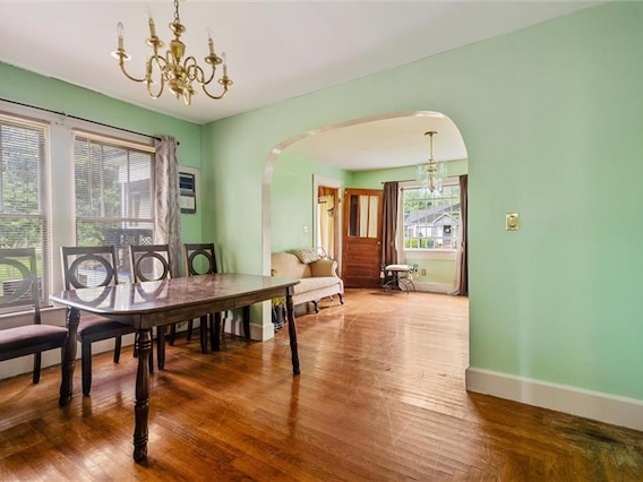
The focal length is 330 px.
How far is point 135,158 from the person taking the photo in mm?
3569

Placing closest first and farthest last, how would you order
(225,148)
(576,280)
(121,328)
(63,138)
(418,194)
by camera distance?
(576,280) → (121,328) → (63,138) → (225,148) → (418,194)

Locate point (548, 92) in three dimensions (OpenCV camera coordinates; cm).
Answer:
(147, -96, 207)

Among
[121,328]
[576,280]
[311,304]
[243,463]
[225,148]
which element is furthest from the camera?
[311,304]

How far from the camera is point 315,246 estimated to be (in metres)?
6.36

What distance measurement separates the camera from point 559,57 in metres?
2.03

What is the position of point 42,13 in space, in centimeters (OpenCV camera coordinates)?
(-171, -140, 204)

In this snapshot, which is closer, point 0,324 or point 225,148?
point 0,324

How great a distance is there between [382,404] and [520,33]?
8.70ft

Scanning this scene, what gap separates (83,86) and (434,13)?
3.09m

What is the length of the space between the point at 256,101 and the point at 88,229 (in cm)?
206

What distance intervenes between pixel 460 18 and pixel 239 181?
8.59 feet

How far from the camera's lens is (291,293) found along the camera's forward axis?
2.68 m

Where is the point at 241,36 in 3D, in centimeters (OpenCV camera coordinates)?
(-55, -141, 227)

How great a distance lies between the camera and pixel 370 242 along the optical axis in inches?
273

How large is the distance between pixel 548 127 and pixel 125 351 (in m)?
4.05

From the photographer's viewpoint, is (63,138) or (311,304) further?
(311,304)

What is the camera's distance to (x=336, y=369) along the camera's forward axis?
2753 millimetres

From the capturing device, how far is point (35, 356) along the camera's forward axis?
8.37 feet

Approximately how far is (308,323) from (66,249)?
2677 mm

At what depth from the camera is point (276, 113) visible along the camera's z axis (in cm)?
343

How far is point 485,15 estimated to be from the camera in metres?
2.02

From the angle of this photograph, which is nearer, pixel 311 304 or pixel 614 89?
pixel 614 89
